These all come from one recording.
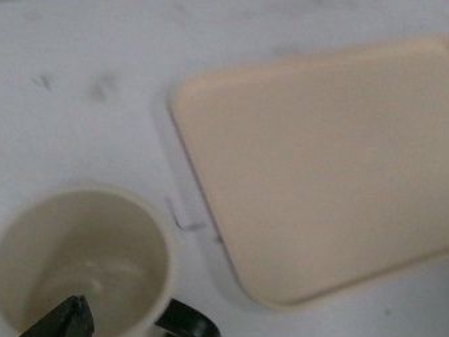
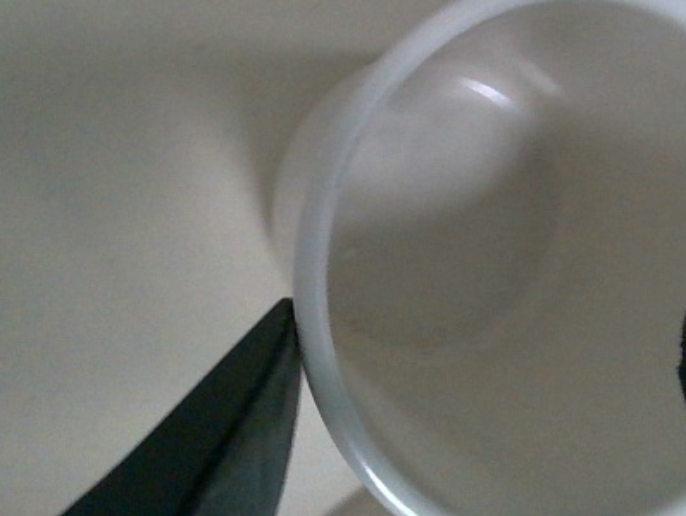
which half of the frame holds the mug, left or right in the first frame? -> left
